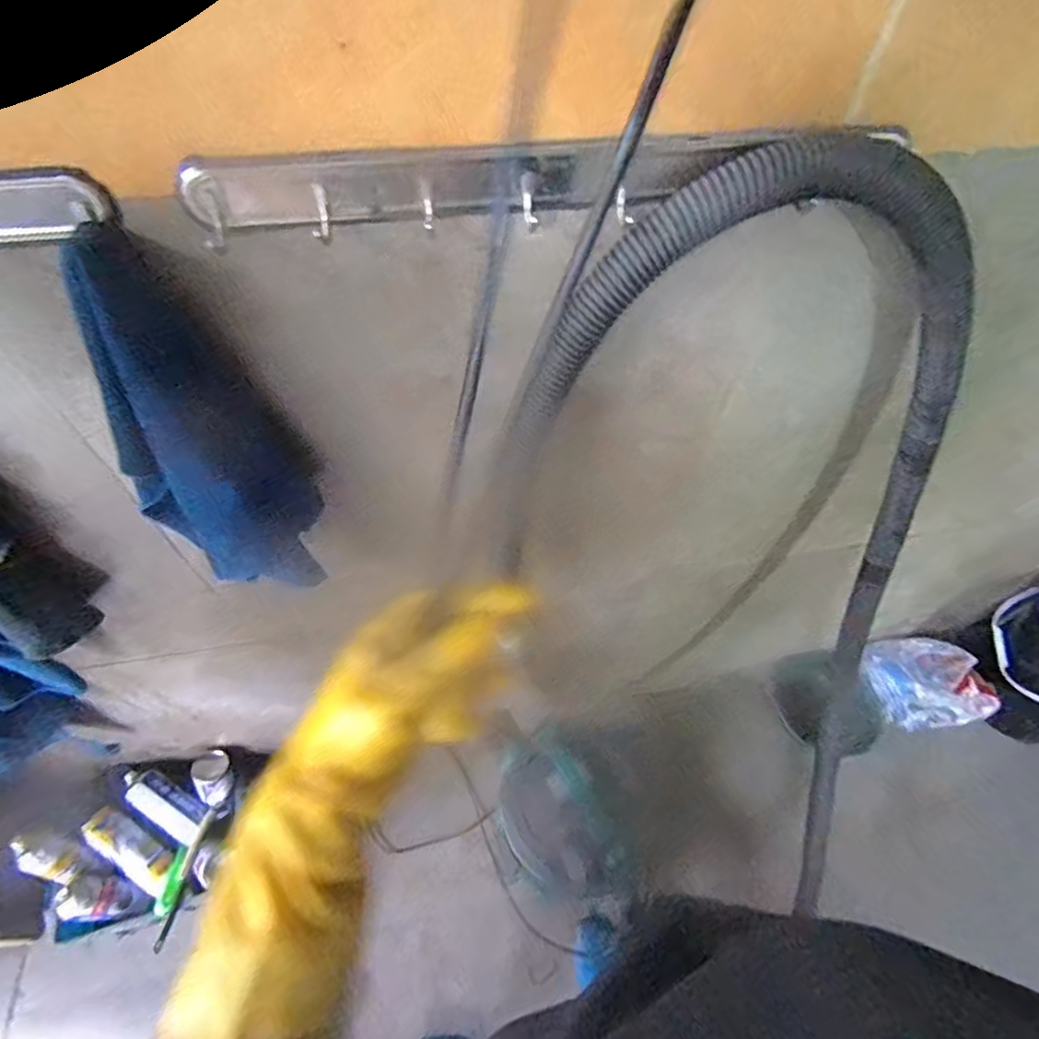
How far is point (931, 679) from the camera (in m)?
1.210
